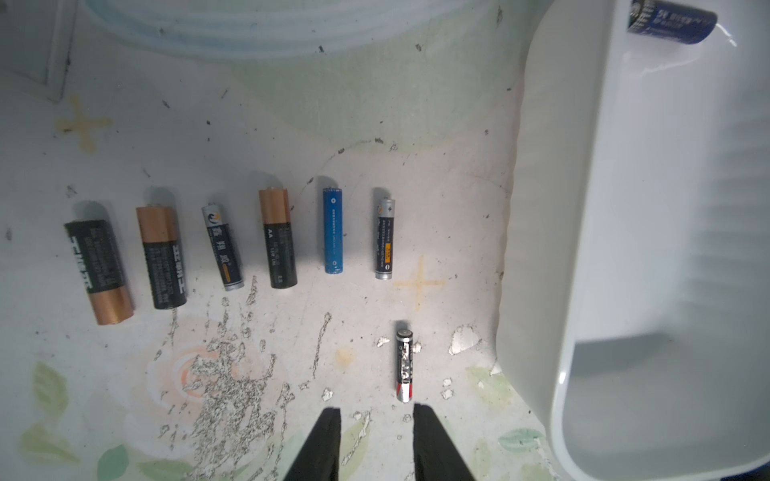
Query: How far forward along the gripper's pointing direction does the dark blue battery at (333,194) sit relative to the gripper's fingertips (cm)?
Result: Approx. 7.5 centimetres.
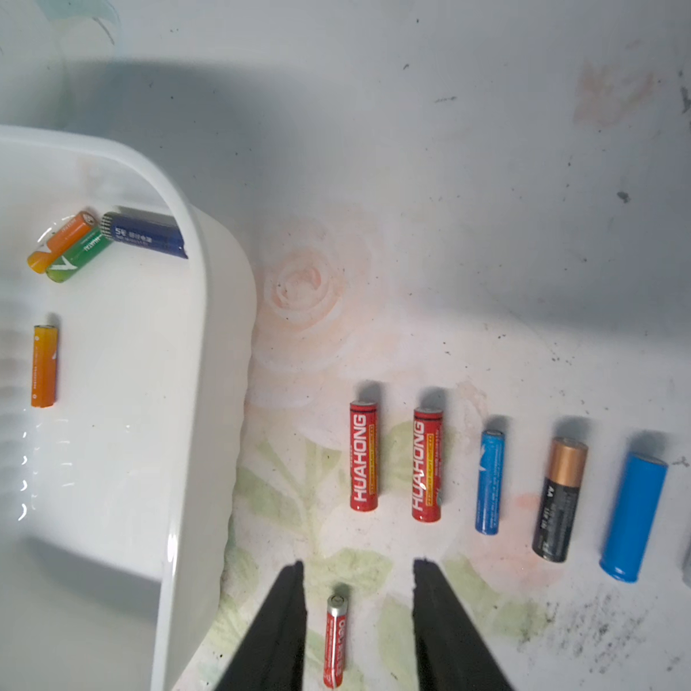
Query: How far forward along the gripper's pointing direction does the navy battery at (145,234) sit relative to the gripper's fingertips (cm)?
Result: Approx. 13.3 centimetres.
